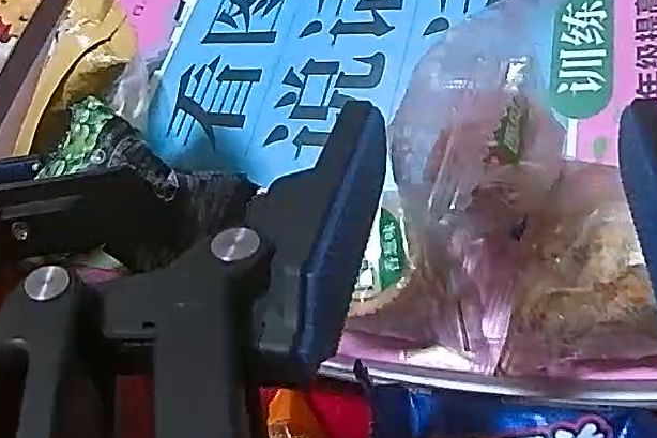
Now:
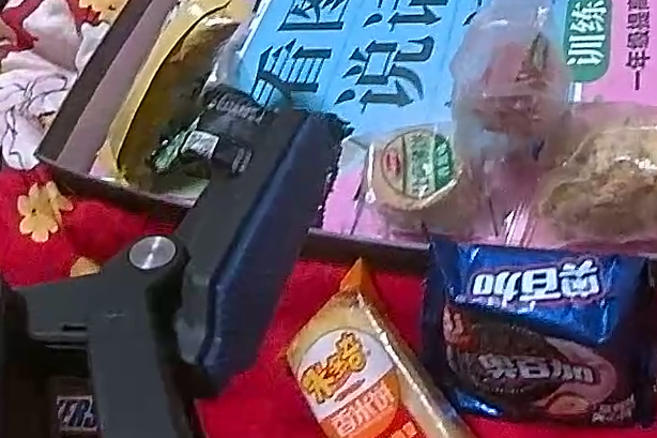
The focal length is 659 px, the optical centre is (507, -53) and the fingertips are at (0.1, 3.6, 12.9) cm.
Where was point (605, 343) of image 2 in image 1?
out of view
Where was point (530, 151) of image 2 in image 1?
[509, 232]
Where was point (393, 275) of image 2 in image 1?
[335, 395]
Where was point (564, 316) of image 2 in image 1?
out of view
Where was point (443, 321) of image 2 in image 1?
out of view
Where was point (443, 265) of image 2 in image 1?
[388, 421]
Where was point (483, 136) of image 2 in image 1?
[446, 212]
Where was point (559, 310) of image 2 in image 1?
out of view
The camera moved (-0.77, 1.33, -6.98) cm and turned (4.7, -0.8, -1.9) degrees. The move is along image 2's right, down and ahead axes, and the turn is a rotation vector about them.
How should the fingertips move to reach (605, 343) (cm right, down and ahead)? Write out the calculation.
In image 1: out of view, so can't triangulate
Depth ≈ 14.2 cm
Right of the camera ≈ 2.4 cm
Down from the camera ≈ 9.9 cm
Offset = (right, down, depth) − fingertips = (2.4, 9.9, 14.2) − (0.1, 3.6, 12.9) = (2.3, 6.3, 1.3) cm
If I closed now, would that point be between the fingertips? no
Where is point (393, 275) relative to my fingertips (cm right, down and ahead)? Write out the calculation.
In image 1: (335, 395)
Lens distortion: too large to triangulate
Depth ≈ 19.2 cm
Right of the camera ≈ -3.7 cm
Down from the camera ≈ 10.6 cm
Offset = (right, down, depth) − fingertips = (-3.7, 10.6, 19.2) − (0.1, 3.6, 12.9) = (-3.8, 7.0, 6.3) cm
If I closed now, would that point be between the fingertips? no
